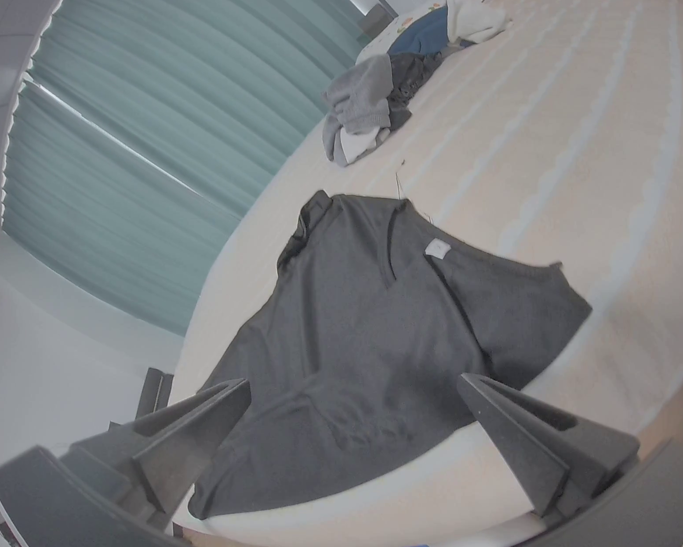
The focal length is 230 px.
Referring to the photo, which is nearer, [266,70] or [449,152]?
[449,152]

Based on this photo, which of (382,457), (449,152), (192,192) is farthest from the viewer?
(192,192)

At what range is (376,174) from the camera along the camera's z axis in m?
0.34

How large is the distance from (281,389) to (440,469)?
0.672 ft

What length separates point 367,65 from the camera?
0.36 meters

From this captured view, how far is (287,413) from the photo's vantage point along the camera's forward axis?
0.23 m

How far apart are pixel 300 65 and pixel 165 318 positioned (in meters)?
2.60

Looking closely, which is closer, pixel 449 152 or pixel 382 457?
pixel 382 457

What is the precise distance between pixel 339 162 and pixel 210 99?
1373 mm

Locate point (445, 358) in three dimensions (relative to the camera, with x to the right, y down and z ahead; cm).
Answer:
(7.2, 5.9, 14.4)

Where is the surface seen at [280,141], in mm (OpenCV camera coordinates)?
(-423, -894, 1388)

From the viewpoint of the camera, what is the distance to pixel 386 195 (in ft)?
0.97

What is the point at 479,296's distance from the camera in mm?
146

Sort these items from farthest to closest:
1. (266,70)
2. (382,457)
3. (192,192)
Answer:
(192,192) > (266,70) > (382,457)

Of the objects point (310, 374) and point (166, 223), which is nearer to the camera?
point (310, 374)

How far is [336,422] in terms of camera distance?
18.4 cm

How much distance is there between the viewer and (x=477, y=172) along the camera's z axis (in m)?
0.19

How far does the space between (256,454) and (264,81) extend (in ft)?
5.72

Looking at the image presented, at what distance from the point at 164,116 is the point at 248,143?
0.63 meters

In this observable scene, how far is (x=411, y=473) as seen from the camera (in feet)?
0.40

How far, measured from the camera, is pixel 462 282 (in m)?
0.16

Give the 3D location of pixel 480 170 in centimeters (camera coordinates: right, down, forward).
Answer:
(13.8, -10.2, 19.2)

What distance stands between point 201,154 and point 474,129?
167.9cm
